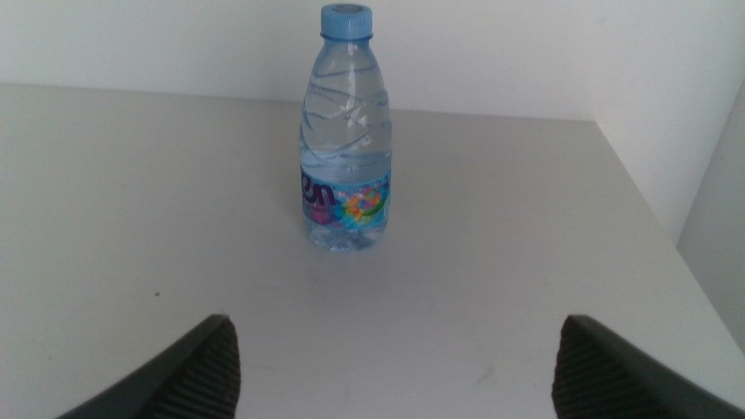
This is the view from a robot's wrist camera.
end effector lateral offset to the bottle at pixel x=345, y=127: 0.9 inches left
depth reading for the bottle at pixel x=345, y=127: 13.3 inches
